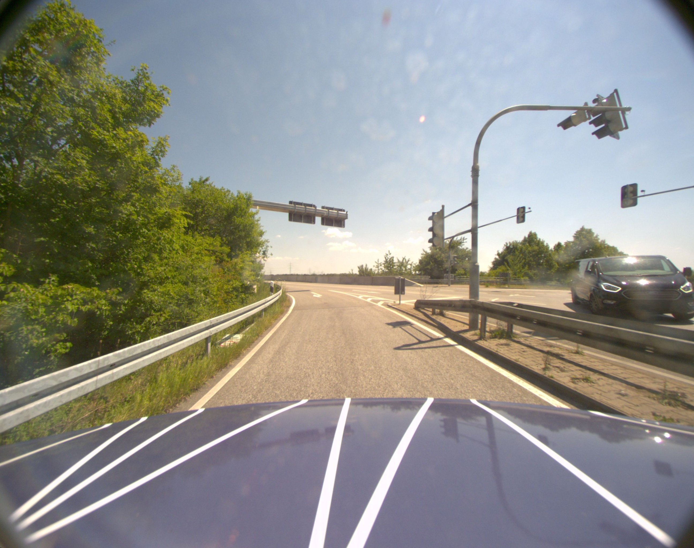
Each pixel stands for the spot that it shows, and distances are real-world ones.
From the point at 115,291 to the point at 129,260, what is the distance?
1013 millimetres

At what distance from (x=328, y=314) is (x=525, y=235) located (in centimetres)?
4097

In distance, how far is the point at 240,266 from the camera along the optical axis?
1151cm

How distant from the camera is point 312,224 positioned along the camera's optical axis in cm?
2452

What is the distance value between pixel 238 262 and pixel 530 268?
135ft

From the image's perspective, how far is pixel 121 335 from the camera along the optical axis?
4046 mm

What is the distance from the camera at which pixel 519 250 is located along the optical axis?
36.7 meters

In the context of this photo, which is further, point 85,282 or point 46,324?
point 85,282

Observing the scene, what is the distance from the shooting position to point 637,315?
27.6 ft

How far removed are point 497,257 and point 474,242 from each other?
41.3 metres

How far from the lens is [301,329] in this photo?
760 cm

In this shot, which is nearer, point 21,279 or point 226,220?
point 21,279

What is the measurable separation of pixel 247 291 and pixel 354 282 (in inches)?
872

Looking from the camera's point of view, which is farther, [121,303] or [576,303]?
[576,303]

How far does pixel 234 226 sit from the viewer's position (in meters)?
12.7

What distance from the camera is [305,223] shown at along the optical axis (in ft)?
79.6

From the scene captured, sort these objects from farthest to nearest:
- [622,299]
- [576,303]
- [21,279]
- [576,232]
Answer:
[576,232] → [576,303] → [622,299] → [21,279]

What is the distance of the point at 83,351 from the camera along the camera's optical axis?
12.7 feet

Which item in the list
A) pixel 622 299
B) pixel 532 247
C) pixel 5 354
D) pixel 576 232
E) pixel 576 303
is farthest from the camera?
pixel 532 247

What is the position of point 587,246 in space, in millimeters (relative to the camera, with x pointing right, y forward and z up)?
(31951, 32500, 4044)

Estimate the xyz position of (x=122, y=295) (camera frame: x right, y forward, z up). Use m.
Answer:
(-4.23, 4.56, -0.36)

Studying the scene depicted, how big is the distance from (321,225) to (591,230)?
35.7 m

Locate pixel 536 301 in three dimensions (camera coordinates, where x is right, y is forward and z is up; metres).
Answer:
(9.81, 12.69, -1.29)
